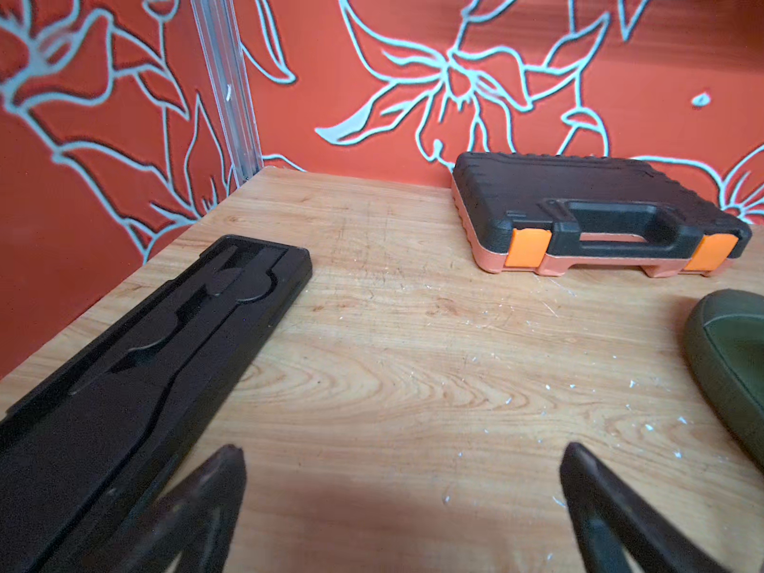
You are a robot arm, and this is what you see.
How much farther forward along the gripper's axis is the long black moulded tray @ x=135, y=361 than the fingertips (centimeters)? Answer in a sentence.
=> In the pointing direction, the distance still to close between the jaws and the long black moulded tray @ x=135, y=361 is 9.8cm.
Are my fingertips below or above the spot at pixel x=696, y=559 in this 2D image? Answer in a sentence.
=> The fingertips appear above the spot at pixel x=696, y=559 in the 2D image.
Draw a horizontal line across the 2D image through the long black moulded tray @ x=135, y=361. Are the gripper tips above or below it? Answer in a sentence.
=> In the 2D image, the gripper tips are below the long black moulded tray @ x=135, y=361.
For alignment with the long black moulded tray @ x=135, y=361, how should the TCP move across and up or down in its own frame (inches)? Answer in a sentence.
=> Aligning the claw with the long black moulded tray @ x=135, y=361 in the gripper's frame takes 6.7in left and 1.9in down.
